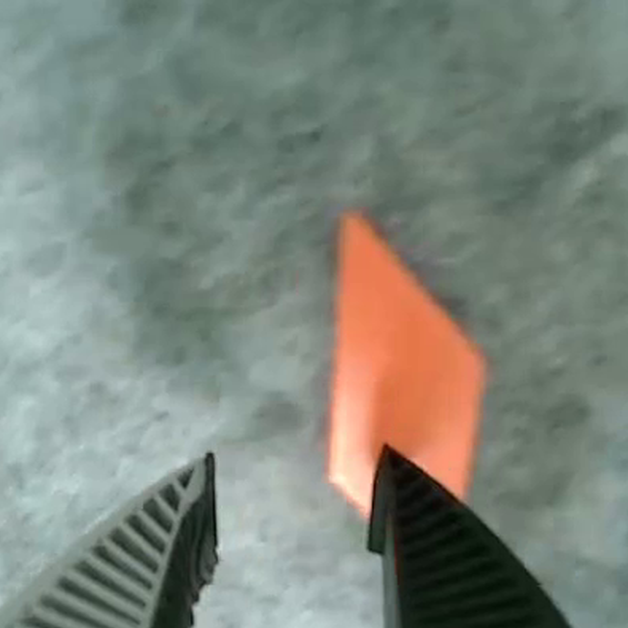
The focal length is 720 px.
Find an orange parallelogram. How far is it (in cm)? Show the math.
Location: (399, 366)
Edge pixels: (333, 363), (483, 371)
Size in the image = sqrt((483 - 333)^2 + (371 - 363)^2) = 150 px
Real size ≈ 2.7 cm
Depth = focal length * real size / size in the image = 720 * 2.7 / 150 = 13.0 cm
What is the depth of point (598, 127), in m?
0.12
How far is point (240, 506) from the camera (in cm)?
13.3
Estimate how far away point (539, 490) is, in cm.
13.8
